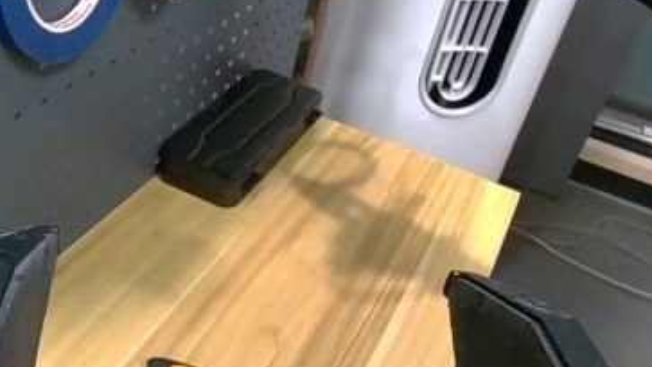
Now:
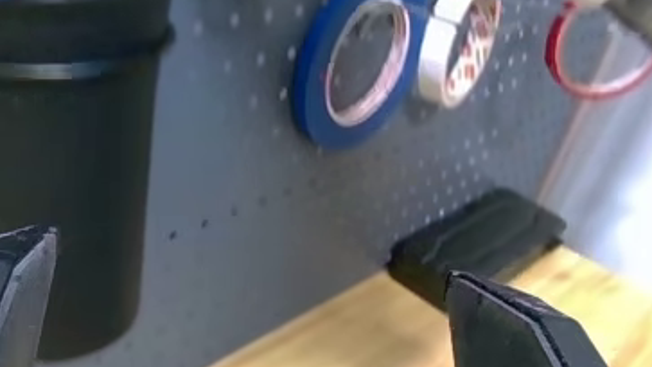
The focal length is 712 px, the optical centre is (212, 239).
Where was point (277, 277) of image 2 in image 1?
[31, 209]
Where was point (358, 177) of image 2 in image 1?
[95, 86]
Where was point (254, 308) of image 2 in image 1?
hidden
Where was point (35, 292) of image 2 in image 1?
on the gripper
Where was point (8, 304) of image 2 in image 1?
on the gripper
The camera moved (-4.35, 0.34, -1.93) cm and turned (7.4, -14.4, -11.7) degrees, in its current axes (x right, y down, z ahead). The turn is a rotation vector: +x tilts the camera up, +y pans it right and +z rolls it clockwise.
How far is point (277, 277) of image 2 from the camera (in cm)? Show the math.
Match in image 1: (31, 209)
Lens distortion: small
With the camera's turn undone = (31, 209) rotated by (-7.4, 14.4, 11.7) degrees = (213, 283)
Disparity in x = 213 - 277 = -64 px
Pixels from centre = 213 - 212 = 1 px
Depth = (focal length * move right - pixels from centre * move ahead) / disparity = (712 * (-4.35) - 1 * (-1.93)) / (-64) = (-3097.2 - (-1.93)) / (-64) = -3095.27 / (-64) = 48.4 cm
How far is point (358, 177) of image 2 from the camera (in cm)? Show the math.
Match in image 1: (95, 86)
Lens distortion: small
With the camera's turn undone = (95, 86) rotated by (-7.4, 14.4, 11.7) degrees = (298, 179)
Disparity in x = 298 - 358 = -60 px
Pixels from centre = 298 - 212 = 86 px
Depth = (focal length * move right - pixels from centre * move ahead) / disparity = (712 * (-4.35) - 86 * (-1.93)) / (-60) = (-3097.2 - (-165.98)) / (-60) = -2931.22 / (-60) = 48.9 cm
